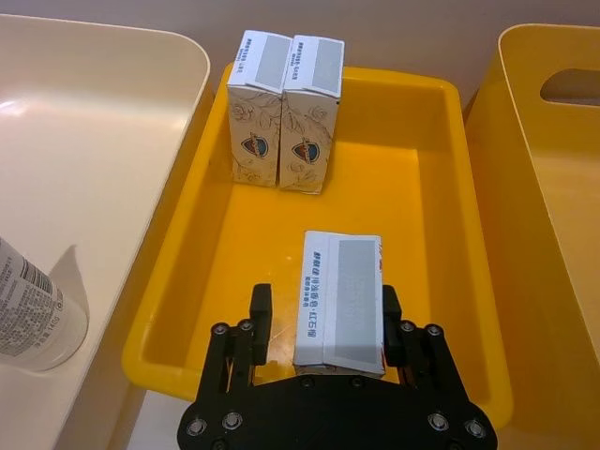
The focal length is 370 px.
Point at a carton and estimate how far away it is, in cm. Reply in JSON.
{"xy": [255, 84], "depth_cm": 22.6}
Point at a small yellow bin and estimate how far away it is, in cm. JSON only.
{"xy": [398, 183], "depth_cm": 31.9}
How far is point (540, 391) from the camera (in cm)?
16.1
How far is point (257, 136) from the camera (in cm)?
25.9
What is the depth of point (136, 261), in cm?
18.7
